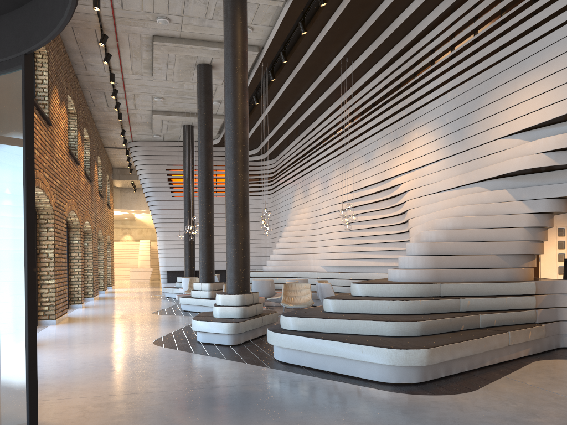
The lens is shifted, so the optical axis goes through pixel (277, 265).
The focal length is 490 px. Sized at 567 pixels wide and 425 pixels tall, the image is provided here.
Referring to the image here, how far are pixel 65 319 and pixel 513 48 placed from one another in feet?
31.6

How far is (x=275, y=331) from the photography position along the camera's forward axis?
5.81 meters

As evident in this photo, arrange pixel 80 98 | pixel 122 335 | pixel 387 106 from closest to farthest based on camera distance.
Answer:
pixel 122 335
pixel 387 106
pixel 80 98

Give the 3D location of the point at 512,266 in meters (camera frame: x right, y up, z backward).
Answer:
(3.12, -0.02, -6.50)

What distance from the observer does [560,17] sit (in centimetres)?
575

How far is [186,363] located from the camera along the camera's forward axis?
576cm

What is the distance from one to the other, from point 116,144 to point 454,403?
62.8ft

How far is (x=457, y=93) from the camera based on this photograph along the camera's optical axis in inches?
303

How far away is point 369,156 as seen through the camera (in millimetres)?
10792

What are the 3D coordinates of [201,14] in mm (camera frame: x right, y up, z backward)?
(-1521, 4994, -9700)

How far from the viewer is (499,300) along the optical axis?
6.09 meters

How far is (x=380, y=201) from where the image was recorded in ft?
35.6

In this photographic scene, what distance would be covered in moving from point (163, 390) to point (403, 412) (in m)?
2.19

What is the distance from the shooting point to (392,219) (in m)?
10.7

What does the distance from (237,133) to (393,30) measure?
3842mm

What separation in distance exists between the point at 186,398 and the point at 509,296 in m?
4.23

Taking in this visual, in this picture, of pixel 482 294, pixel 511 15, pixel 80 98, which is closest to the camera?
pixel 482 294

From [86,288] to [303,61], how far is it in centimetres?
998

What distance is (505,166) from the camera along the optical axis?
653 cm

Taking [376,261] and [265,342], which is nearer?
[265,342]

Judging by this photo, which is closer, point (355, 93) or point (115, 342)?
point (115, 342)

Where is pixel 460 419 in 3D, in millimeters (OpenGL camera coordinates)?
(1358, -1149, -3631)

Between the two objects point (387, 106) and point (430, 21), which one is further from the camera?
point (387, 106)
